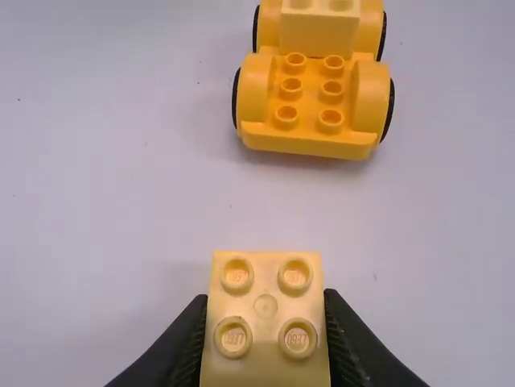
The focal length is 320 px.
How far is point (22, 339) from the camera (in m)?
0.101
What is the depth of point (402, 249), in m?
0.114
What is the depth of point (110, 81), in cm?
16.4
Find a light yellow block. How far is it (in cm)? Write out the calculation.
Pixel: (265, 322)
Endpoints: (207, 319), (324, 319)
Size in the image = 324 - 207 = 117 px
Actual size ≈ 3.0 cm
Distance = focal length · actual size / size in the image = 320 · 3.0 / 117 = 8.2 cm
